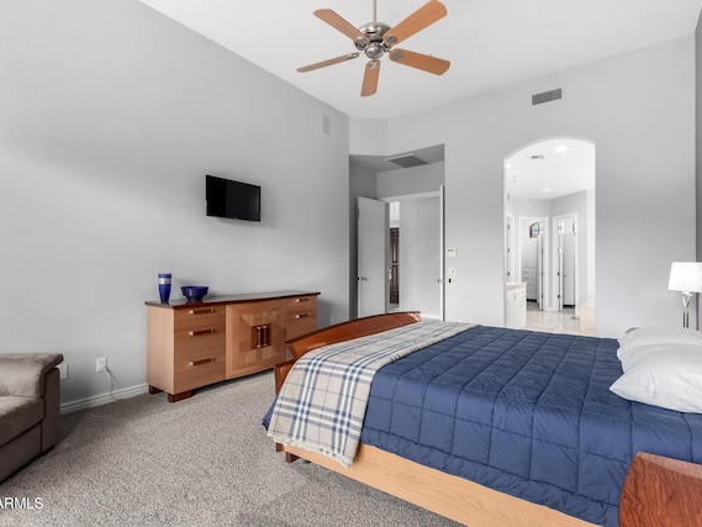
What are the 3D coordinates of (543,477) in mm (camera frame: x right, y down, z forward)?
(687, 762, 1320)

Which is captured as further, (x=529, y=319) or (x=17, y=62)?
(x=529, y=319)

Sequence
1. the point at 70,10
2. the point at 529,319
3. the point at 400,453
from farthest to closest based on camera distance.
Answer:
the point at 529,319
the point at 70,10
the point at 400,453

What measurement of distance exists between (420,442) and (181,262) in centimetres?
278

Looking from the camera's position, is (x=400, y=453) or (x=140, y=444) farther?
(x=140, y=444)

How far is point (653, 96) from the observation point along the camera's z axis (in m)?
3.72

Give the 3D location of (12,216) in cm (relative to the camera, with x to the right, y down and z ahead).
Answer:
(-231, -32, 251)

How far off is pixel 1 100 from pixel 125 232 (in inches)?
44.5

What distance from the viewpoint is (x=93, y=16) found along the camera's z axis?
2.89 meters

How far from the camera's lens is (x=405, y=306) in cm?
758

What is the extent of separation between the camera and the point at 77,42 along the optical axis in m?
2.82

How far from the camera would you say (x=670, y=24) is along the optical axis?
343cm

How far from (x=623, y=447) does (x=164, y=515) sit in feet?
6.12

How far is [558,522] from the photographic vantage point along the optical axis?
1.32 m

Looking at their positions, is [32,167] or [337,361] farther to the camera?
[32,167]

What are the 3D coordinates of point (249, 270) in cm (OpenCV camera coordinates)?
(-113, 8, 412)

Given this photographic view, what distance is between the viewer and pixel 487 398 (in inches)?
58.5

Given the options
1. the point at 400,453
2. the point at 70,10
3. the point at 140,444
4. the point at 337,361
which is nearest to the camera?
the point at 400,453

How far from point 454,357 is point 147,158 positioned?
9.86ft

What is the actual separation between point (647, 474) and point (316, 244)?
4.32 metres

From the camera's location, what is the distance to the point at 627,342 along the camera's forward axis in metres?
2.01

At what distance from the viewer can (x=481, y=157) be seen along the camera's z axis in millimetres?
4796

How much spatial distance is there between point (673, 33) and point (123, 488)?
5.67 metres
